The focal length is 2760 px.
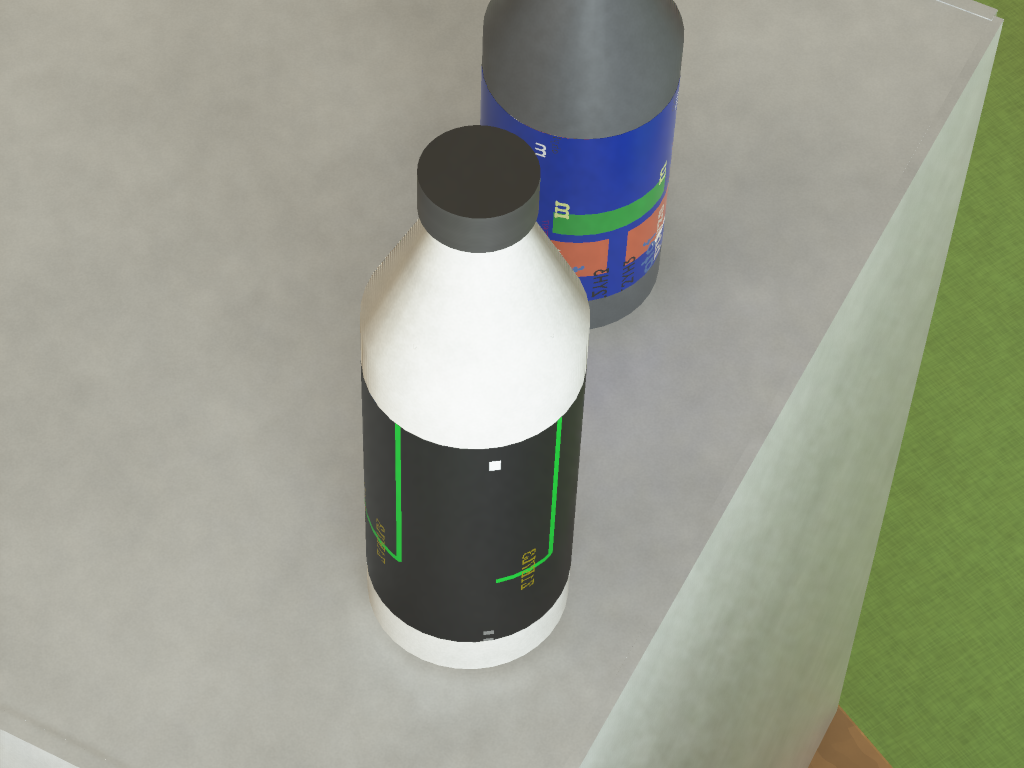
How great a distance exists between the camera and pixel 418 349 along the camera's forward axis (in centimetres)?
69.1

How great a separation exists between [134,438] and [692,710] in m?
0.217

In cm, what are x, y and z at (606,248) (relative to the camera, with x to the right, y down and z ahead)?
(2.9, -4.1, 84.3)

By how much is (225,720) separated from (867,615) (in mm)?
1701

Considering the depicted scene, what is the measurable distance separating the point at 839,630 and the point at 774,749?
0.243ft

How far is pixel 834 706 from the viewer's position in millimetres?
1328

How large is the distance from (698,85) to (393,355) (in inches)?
10.81

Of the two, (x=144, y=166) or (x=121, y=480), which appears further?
(x=144, y=166)

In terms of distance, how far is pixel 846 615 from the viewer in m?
1.226

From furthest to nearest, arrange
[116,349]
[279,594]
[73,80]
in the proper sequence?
1. [73,80]
2. [116,349]
3. [279,594]

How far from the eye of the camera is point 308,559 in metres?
0.819

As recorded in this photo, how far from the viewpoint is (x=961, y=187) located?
1028 millimetres

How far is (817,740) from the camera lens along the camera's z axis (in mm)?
1318

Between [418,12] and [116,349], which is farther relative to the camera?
[418,12]

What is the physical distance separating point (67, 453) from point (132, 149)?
0.124 meters

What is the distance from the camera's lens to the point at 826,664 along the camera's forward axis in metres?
1.230

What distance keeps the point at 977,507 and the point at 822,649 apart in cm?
134.6

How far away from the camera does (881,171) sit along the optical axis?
91.7 cm

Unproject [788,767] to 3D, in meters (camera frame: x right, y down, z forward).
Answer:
(0.126, 0.174, 1.251)

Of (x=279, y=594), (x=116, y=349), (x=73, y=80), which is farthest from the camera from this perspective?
(x=73, y=80)

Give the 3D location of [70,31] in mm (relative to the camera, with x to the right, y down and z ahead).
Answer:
(-151, -121, 945)

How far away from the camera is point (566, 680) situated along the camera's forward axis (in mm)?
797

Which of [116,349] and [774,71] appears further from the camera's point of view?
[774,71]
